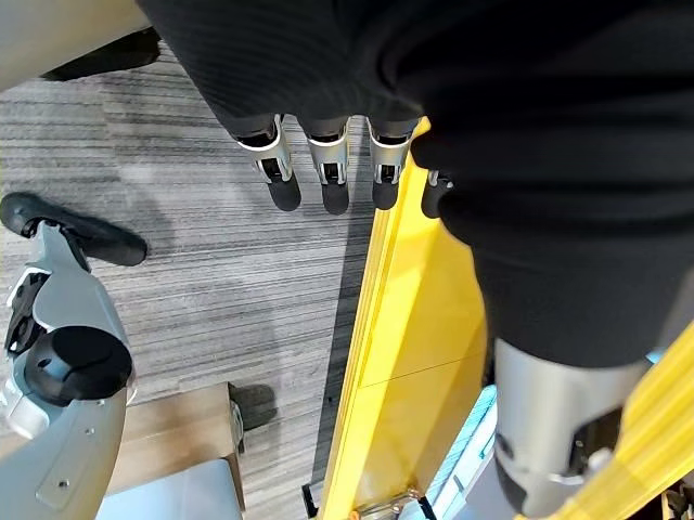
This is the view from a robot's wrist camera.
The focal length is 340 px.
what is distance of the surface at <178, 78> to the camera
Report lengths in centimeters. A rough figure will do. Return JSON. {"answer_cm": 51}
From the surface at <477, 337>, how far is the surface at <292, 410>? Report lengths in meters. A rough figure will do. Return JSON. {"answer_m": 0.58}
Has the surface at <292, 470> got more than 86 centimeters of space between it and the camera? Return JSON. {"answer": true}
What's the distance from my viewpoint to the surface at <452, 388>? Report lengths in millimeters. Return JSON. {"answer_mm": 976}
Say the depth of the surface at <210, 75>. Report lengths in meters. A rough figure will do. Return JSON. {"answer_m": 0.08}
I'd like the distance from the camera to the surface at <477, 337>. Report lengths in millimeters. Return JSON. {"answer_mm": 894}
